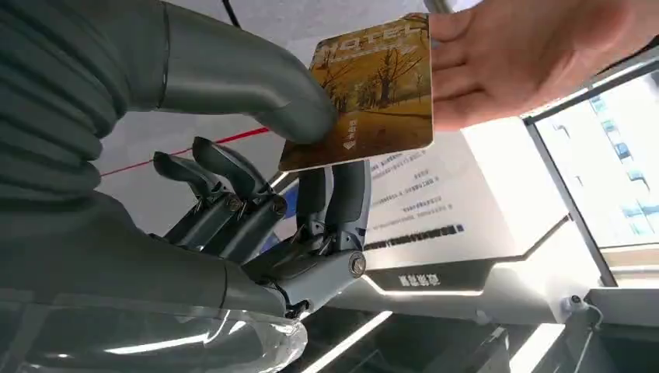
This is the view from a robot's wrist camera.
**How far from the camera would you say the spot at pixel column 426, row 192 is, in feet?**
11.6 feet

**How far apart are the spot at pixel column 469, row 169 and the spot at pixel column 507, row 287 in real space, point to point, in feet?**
3.9 feet

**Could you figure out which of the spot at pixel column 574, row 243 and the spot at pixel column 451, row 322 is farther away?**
the spot at pixel column 451, row 322

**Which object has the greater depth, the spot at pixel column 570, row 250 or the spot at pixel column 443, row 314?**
the spot at pixel column 443, row 314

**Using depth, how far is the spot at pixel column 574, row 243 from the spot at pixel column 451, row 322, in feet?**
5.6 feet

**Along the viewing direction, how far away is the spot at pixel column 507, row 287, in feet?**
10.4 feet

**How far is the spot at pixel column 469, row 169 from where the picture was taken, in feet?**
10.0 feet

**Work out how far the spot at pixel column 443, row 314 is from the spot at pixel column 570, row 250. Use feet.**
5.1 feet

